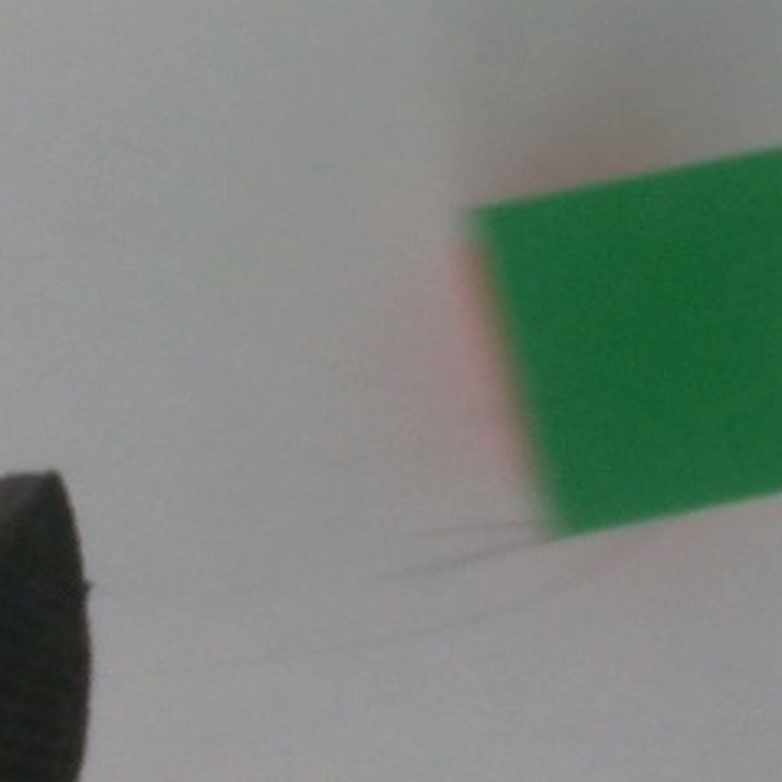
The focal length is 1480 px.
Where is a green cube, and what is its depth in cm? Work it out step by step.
Location: (668, 336)
Edge pixels: (634, 179), (704, 507)
Size in the image = √((704 − 634)² + (507 − 179)²) = 335 px
Physical size ≈ 4.5 cm
Depth = focal length × physical size / size in the image = 1480 × 4.5 / 335 = 19.9 cm
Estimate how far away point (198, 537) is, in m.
0.306
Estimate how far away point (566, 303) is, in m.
0.200
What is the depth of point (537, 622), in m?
0.307
